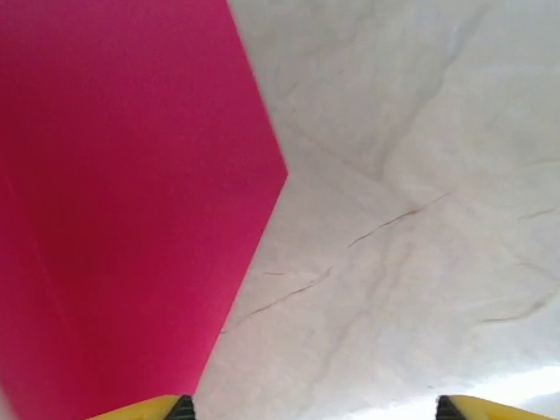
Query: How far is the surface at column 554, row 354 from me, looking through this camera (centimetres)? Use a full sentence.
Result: Looking through the camera, the surface at column 554, row 354 is about 16.1 centimetres away.
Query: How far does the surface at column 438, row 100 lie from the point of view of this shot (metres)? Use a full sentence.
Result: The surface at column 438, row 100 has a depth from the camera of 0.160 metres.
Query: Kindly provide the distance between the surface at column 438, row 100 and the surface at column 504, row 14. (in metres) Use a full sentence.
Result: Taking depth into account, the surface at column 438, row 100 and the surface at column 504, row 14 are 0.034 metres apart.
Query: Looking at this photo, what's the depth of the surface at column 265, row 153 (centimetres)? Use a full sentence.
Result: From where the picture was taken, the surface at column 265, row 153 is about 16.8 centimetres away.
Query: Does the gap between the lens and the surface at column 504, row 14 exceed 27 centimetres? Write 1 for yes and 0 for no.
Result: 0
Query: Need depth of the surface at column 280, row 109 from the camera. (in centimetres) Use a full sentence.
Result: Along the camera's viewing axis, the surface at column 280, row 109 is 16.7 centimetres out.
